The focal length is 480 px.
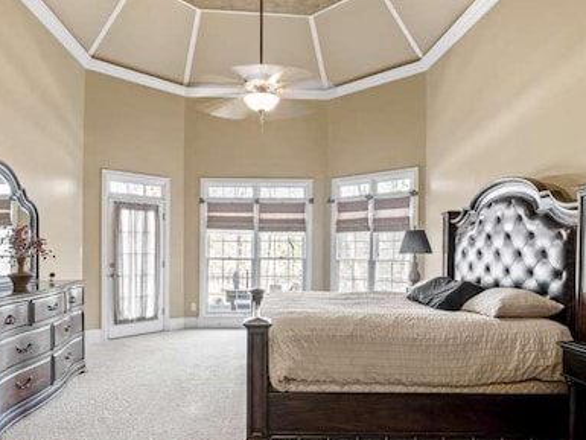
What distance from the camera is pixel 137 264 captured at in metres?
6.44

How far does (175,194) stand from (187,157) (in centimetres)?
58

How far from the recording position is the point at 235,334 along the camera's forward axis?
6569 mm

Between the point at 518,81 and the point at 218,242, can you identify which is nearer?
the point at 518,81

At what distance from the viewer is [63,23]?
17.2 feet

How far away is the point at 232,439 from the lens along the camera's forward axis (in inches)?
120

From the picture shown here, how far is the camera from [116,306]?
612 cm

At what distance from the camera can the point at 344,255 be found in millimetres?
6928

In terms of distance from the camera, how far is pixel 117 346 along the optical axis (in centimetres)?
563

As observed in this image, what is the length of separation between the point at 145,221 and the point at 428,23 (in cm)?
429

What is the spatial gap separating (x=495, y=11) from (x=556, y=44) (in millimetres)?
1094

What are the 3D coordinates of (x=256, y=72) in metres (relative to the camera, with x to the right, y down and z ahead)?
(-0.54, -2.07, 6.90)

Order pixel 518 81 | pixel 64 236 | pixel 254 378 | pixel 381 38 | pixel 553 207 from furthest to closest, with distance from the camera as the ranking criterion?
pixel 381 38, pixel 64 236, pixel 518 81, pixel 553 207, pixel 254 378

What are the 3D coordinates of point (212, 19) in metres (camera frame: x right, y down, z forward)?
(-1.06, -2.57, 6.30)

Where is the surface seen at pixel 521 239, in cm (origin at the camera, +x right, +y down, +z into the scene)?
(177, 17, 389)

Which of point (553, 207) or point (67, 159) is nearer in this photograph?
point (553, 207)

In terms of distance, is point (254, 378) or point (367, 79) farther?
point (367, 79)

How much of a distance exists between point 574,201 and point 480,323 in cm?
117

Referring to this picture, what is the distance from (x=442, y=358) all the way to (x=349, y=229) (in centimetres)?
400

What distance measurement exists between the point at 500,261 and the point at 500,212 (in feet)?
1.35

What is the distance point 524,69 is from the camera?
4.22m

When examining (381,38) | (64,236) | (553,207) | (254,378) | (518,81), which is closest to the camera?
(254,378)

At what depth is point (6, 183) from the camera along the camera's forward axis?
389cm
